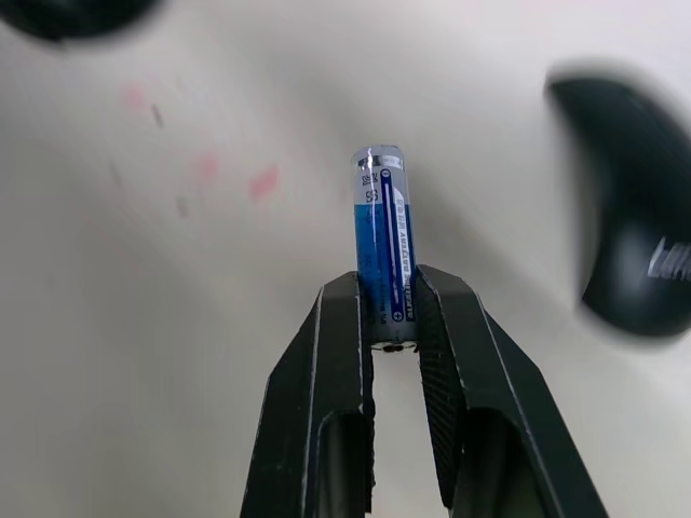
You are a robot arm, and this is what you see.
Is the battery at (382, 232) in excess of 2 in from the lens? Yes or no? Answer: yes
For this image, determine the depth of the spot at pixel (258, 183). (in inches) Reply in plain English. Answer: In this image, the depth of the spot at pixel (258, 183) is roughly 5.6 in.
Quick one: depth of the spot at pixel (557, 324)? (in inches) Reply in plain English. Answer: The spot at pixel (557, 324) lies at roughly 5.8 in from the camera.
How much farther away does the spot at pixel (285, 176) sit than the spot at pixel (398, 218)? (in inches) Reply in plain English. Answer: Subtracting the depth of the spot at pixel (398, 218) from that of the spot at pixel (285, 176) gives 1.9 in.
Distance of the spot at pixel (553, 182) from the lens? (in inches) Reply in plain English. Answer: From the viewpoint of this photo, the spot at pixel (553, 182) is 6.4 in away.
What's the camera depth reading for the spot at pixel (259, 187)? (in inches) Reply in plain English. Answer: Measured from the camera, the spot at pixel (259, 187) is 5.6 in away.
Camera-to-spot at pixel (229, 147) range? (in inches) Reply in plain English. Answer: From the viewpoint of this photo, the spot at pixel (229, 147) is 5.7 in away.
